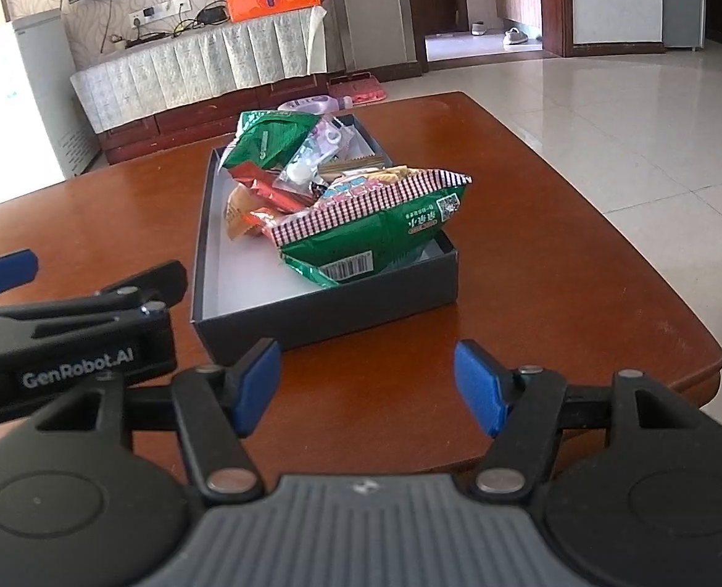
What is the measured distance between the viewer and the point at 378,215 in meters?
0.252

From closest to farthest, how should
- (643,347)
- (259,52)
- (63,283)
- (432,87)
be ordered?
(643,347) → (63,283) → (259,52) → (432,87)

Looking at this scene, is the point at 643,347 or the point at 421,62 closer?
the point at 643,347

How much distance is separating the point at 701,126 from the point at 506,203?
181.3 centimetres

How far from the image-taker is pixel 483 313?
0.967ft

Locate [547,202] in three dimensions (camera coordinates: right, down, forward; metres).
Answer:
(0.167, -0.078, 0.379)

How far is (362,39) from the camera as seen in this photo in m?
2.165

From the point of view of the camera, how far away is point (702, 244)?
3.110ft

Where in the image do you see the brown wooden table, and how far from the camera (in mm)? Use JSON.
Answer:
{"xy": [576, 253], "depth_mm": 321}

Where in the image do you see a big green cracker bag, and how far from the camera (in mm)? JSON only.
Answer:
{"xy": [379, 221], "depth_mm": 254}

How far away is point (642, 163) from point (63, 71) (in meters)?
2.652

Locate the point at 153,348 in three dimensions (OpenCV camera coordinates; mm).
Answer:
(-65, 19, 132)

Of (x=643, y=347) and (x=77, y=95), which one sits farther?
(x=77, y=95)

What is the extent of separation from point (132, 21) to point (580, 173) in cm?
231.9

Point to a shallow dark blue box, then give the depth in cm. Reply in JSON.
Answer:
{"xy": [324, 316], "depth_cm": 29.0}

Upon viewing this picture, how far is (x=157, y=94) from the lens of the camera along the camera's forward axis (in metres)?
1.842

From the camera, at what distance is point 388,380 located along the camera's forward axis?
0.889 ft

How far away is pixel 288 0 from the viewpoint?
1660 mm

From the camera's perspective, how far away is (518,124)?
164.9cm

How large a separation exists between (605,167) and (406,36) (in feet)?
4.736
